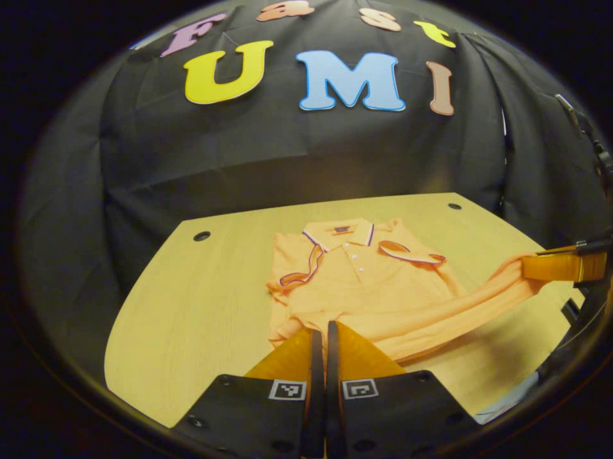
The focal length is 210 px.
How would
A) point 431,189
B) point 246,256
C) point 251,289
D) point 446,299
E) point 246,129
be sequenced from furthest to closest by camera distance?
point 431,189
point 246,129
point 246,256
point 251,289
point 446,299

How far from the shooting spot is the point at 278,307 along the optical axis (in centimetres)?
31.6

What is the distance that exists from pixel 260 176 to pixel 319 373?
2.372ft

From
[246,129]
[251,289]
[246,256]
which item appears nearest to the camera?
[251,289]

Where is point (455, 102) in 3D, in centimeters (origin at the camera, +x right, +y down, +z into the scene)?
(64.1, -66.2, 54.6)

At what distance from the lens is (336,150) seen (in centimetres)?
67.4

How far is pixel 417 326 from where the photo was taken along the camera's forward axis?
0.486 feet

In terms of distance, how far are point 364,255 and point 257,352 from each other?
0.978ft

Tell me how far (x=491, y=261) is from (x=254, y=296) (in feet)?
1.750

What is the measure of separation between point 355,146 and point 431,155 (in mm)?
342

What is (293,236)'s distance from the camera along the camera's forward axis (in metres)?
0.514

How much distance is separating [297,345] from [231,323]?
243 mm

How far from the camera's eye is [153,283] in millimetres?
398

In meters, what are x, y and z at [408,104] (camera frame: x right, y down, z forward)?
(0.384, -0.565, 0.579)

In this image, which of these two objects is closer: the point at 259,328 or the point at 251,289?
the point at 259,328

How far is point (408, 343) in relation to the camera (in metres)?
0.137

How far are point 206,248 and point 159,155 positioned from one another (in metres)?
0.526

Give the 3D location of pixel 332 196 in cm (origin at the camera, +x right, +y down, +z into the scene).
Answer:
(10.0, -14.3, 76.2)

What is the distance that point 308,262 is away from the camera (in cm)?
41.7

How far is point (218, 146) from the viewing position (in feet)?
2.118

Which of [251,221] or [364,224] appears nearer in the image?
[364,224]

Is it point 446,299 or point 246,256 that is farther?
point 246,256

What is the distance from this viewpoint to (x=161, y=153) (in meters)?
0.622
